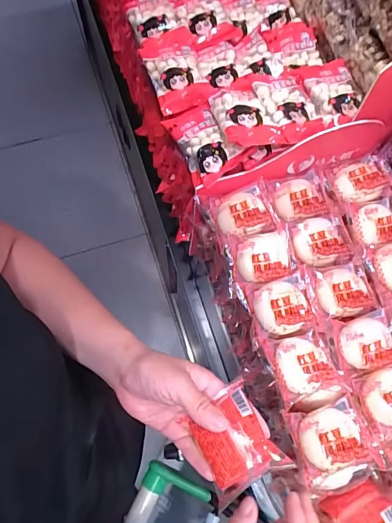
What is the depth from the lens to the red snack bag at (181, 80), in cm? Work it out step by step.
Edges: (169, 51), (189, 108)
True size across the line of sight ≈ 7.9 cm
Apparent size = √((189 − 169)² + (108 − 51)²) = 60 px
Focal length ≈ 390 px
Distance = focal length × true size / apparent size = 390 × 7.9 / 60 = 51.4 cm
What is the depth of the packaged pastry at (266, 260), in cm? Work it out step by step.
Edges: (235, 261), (291, 261)
True size across the line of sight ≈ 6.5 cm
Apparent size = 291 − 235 = 56 px
Distance = focal length × true size / apparent size = 390 × 6.5 / 56 = 45.3 cm
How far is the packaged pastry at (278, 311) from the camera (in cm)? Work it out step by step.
Edges: (253, 315), (308, 299)
True size across the line of sight ≈ 6.3 cm
Apparent size = √((308 − 253)² + (315 − 299)²) = 57 px
Distance = focal length × true size / apparent size = 390 × 6.3 / 57 = 43.1 cm
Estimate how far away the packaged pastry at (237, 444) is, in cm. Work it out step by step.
Edges: (236, 378), (290, 469)
True size across the line of sight ≈ 9.6 cm
Apparent size = √((290 − 236)² + (469 − 378)²) = 106 px
Distance = focal length × true size / apparent size = 390 × 9.6 / 106 = 35.3 cm
